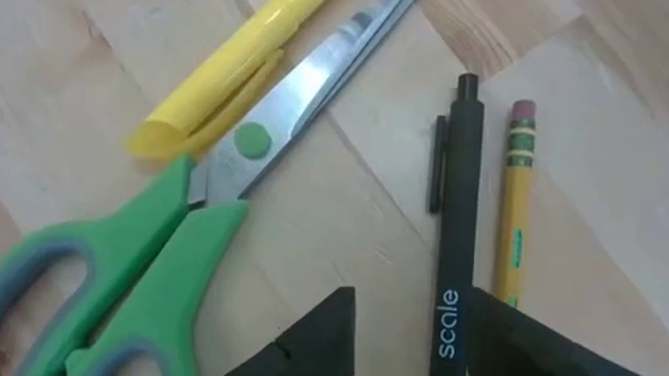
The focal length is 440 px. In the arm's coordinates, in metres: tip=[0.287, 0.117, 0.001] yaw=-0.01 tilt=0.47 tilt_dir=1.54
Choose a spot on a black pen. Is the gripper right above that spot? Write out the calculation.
Black pen: pixel (451, 275)
Where the gripper would land: (402, 300)
Gap right in the picture ≈ 0.013 m
Gap up in the picture ≈ 0.007 m
Picture right, in the arm's axes = (cos(yaw), sin(yaw)) = (cos(-0.01), sin(-0.01)) = (1.000, -0.010)
Picture up, in the arm's axes = (-sin(yaw), cos(yaw)) = (0.010, 1.000)
Move = gap right * picture right + gap up * picture up = 0.013 * (1.000, -0.010) + 0.007 * (0.010, 1.000) = (0.013, 0.007) m
Goal = tip + move = (0.287, 0.117) + (0.013, 0.007) = (0.300, 0.124) m
Length of the move = sqrt(0.013^2 + 0.007^2) = 0.015 m
Lined up (within 0.02 m)? 0.015 < 0.02, so yes
